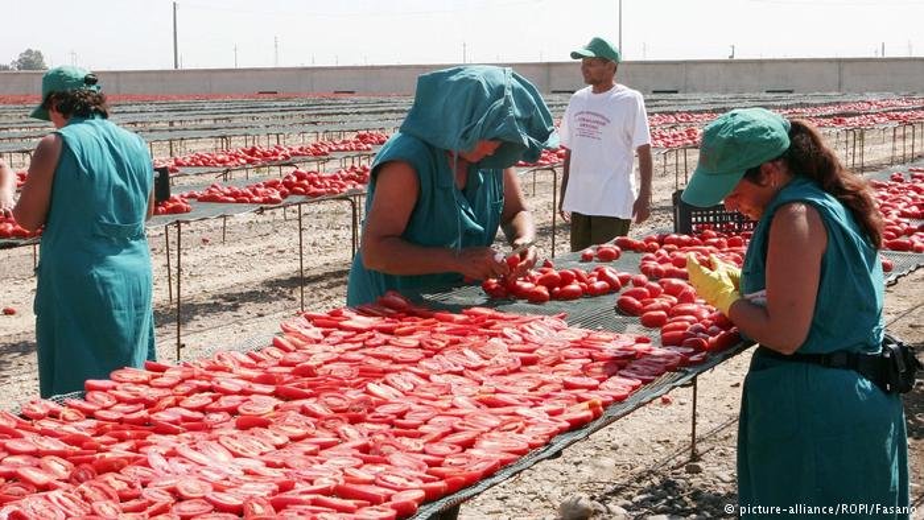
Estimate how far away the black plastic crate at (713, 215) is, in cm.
536.7
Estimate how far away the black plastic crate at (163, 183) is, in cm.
616.4
